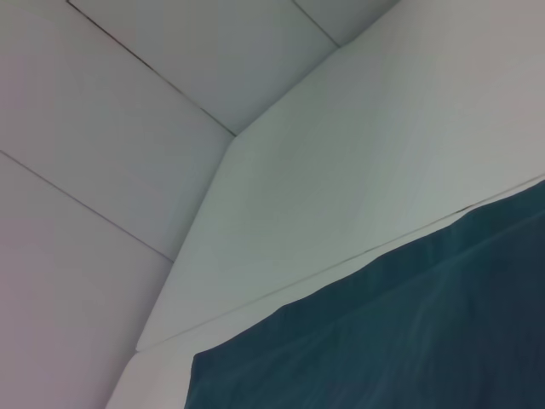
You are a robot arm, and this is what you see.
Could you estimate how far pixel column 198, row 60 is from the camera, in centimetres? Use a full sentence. The distance between the lens and pixel column 198, row 60 is 118.3 centimetres.
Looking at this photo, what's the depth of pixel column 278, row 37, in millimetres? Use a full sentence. Relative to the camera, pixel column 278, row 37 sits at a depth of 1080 millimetres.
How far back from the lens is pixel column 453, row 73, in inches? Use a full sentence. The z-distance from the camera to pixel column 453, row 73 is 24.4 inches.
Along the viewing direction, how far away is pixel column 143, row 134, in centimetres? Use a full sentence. Looking through the camera, pixel column 143, row 134 is about 118.7 centimetres away.
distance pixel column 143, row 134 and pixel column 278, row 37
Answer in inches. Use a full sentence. The Euclidean distance from pixel column 143, row 134 to pixel column 278, row 37 measures 14.8 inches.
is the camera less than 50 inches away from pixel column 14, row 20 yes
